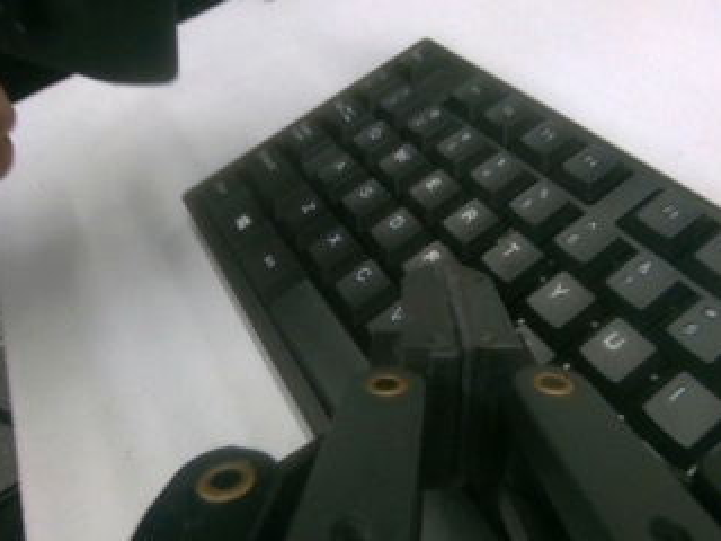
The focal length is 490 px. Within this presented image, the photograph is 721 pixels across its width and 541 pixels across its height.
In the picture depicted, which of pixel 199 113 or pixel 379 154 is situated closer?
pixel 379 154

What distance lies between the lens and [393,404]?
0.065 m

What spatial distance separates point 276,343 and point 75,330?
96 mm

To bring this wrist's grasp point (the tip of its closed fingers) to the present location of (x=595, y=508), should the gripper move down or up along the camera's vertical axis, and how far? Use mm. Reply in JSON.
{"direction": "down", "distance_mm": 17}

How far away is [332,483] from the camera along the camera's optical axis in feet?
0.171

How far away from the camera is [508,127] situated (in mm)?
165

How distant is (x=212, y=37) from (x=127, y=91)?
6.1 centimetres

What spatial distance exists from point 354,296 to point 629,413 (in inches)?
3.09

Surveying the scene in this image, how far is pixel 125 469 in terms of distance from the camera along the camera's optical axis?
6.19 inches

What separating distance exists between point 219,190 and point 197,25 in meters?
0.185

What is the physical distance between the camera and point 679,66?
0.629 feet

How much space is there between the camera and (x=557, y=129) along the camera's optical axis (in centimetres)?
15.8

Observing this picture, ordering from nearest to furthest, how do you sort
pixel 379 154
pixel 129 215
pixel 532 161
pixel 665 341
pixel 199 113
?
pixel 665 341 → pixel 532 161 → pixel 379 154 → pixel 129 215 → pixel 199 113

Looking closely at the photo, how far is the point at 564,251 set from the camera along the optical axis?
132 millimetres

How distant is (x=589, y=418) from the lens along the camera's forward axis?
0.061 m

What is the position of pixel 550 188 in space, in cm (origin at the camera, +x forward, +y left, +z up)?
(14.6, -5.8, 2.5)

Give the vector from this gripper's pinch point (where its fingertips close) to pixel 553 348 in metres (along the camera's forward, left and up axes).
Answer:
(0.011, -0.032, -0.013)

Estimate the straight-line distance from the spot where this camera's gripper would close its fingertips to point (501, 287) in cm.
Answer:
3.2

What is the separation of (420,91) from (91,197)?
16.5 cm

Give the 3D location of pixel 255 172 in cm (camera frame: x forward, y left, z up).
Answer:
(19.3, 4.0, 3.8)

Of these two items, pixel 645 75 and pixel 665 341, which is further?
pixel 645 75

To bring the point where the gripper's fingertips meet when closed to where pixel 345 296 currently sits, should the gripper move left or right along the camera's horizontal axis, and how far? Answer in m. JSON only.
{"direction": "left", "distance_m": 0.022}

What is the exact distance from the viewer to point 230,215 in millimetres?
184

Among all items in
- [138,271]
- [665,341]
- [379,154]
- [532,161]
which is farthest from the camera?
[138,271]

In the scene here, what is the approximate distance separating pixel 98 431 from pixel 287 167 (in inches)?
4.39

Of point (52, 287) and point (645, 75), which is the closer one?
point (645, 75)

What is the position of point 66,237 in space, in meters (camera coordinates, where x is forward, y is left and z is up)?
(0.231, 0.133, 0.015)
